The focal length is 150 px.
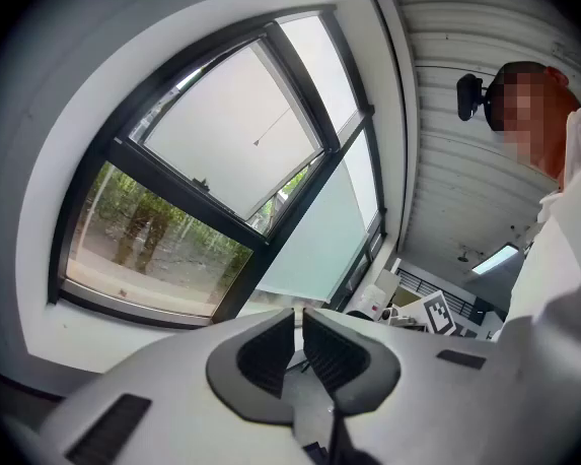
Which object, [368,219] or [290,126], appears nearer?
[290,126]

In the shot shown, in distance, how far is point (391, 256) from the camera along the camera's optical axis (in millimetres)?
3050

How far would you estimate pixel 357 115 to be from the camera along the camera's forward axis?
108.3 cm

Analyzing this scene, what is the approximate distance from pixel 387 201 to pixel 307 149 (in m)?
1.84

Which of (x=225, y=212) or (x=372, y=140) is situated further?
(x=372, y=140)

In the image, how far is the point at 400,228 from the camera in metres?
2.62

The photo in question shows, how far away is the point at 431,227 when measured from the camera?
2.21 metres

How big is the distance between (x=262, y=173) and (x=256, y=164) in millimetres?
70

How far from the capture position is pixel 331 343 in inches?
2.82

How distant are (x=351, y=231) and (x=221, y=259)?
1.55 metres

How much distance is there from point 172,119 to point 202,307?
108.5 cm

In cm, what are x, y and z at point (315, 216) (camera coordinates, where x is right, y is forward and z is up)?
(21.4, 127.9, 13.4)

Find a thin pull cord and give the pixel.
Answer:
(257,138)

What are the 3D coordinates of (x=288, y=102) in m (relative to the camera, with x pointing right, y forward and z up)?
(-0.019, 0.741, 0.761)

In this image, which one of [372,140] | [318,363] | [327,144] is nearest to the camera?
[318,363]

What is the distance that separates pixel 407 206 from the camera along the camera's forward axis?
81.10 inches

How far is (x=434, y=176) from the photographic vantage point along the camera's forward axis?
4.748ft

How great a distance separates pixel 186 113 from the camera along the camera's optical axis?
568 mm
